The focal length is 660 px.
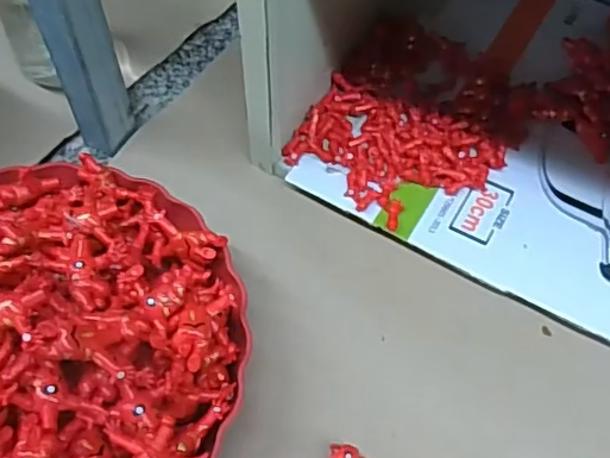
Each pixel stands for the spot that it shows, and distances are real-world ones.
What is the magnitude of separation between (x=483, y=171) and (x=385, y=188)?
2.77 inches

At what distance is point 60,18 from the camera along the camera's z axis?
0.396 metres

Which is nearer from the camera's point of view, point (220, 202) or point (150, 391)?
point (150, 391)

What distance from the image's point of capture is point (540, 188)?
463mm

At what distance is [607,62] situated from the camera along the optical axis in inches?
20.44

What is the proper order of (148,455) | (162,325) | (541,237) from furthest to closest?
(541,237) > (162,325) > (148,455)

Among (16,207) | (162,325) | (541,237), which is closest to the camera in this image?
(162,325)

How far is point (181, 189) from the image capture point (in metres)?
0.468

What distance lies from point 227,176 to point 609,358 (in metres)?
0.276

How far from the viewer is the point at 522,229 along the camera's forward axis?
445mm

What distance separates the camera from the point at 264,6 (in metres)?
0.365

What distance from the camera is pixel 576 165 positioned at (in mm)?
474

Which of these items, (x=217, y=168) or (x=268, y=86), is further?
(x=217, y=168)

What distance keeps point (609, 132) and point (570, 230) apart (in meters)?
0.088

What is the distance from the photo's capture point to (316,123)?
488 mm

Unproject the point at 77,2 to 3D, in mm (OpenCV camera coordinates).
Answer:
(-134, -133, 395)

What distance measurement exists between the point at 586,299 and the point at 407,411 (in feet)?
0.443

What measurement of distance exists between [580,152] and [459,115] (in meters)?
0.090

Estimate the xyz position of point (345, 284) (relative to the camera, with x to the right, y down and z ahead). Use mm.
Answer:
(26, 36, 425)

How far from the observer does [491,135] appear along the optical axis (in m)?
0.481

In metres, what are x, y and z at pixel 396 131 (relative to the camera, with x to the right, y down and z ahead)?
(0.065, -0.069, 0.478)

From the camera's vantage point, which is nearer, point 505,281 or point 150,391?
point 150,391

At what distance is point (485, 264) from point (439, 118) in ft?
0.385
